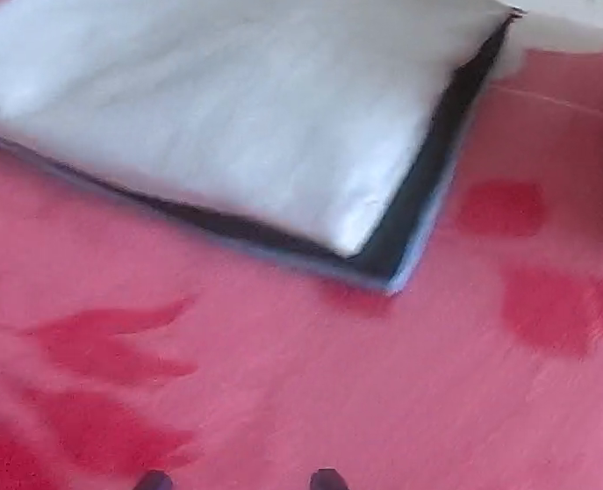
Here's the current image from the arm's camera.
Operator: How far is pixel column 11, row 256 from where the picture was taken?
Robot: 0.335 metres
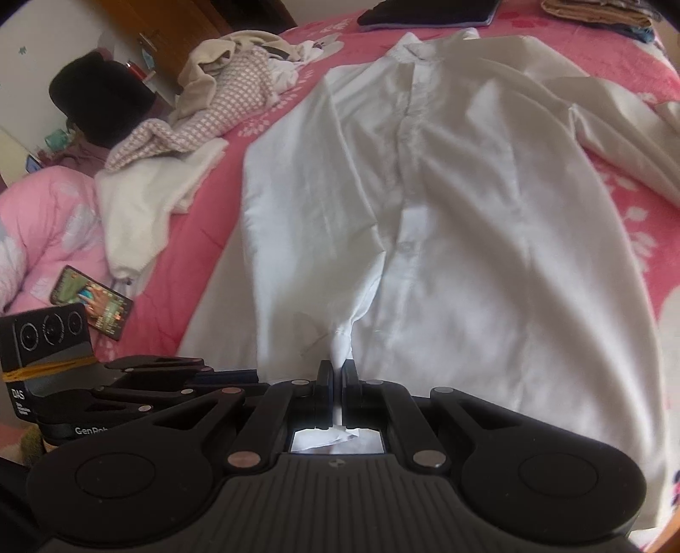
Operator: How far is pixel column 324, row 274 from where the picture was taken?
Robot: 0.231 metres
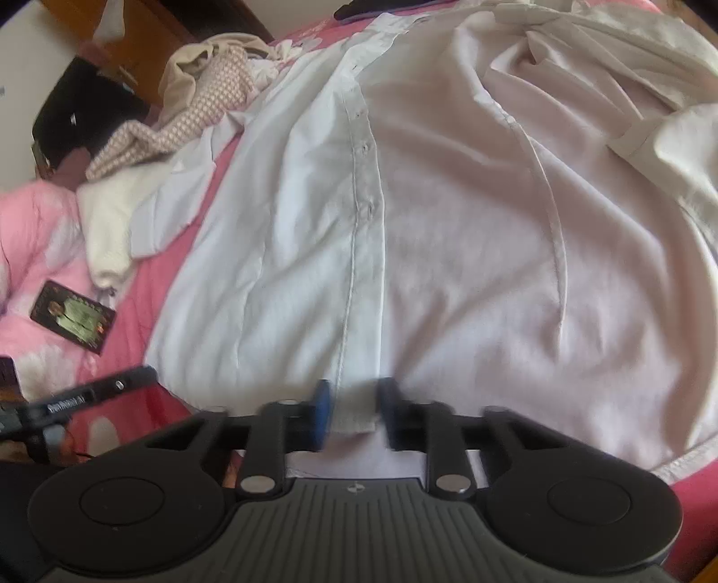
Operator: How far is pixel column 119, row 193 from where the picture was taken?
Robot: 0.422 metres
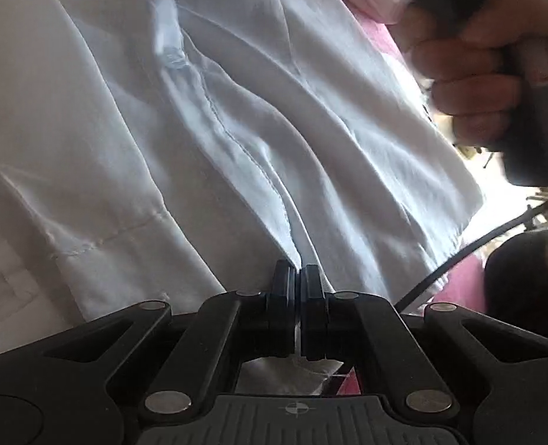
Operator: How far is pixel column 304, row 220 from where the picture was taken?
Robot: 0.190 metres
